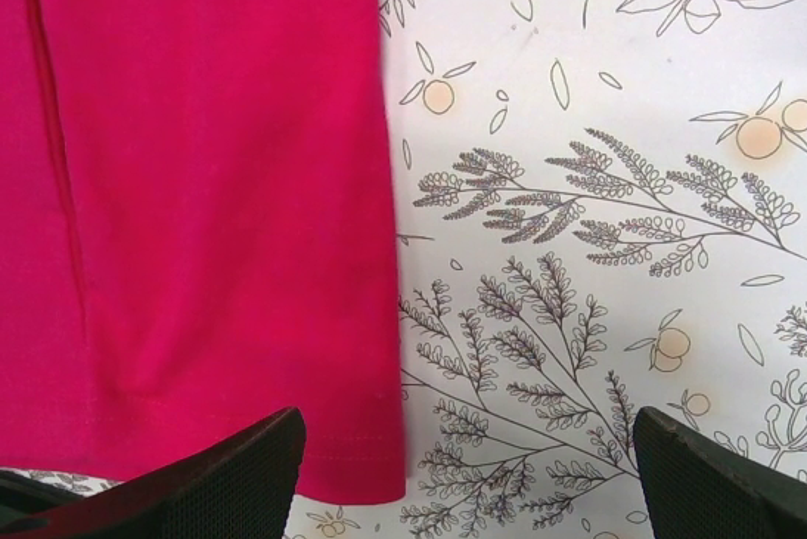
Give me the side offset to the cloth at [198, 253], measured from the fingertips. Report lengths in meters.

Approximately 0.087 meters to the left.

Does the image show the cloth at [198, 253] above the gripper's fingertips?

Yes.

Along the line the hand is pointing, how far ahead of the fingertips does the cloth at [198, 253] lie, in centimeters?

Estimated 6.0 centimeters.

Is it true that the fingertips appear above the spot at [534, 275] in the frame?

No.

